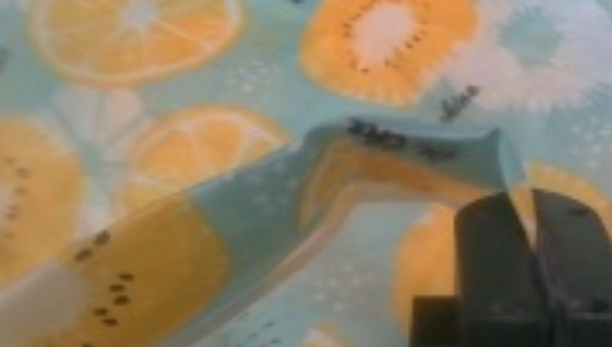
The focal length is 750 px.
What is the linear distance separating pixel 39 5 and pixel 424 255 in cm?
13.0

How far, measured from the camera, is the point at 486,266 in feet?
0.29

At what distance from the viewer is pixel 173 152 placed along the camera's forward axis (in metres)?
0.19

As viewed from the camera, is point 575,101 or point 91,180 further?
point 91,180

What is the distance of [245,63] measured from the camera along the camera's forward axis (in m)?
0.20

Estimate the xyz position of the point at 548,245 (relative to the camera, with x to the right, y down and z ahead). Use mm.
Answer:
(31, 9, 91)

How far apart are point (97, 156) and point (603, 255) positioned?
0.14 meters

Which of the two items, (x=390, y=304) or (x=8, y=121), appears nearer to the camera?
(x=390, y=304)

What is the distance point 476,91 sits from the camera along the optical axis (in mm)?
176

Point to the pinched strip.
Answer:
(153, 266)

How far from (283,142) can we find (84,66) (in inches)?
2.38

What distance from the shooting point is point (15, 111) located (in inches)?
8.25

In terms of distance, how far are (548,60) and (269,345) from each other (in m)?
0.09

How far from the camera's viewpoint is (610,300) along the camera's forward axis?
77 mm

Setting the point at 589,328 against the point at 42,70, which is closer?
the point at 589,328

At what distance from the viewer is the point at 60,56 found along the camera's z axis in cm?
21.4

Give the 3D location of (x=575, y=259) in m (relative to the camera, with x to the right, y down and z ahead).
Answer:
(0.033, 0.010, 0.087)

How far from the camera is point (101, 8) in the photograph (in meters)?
0.22
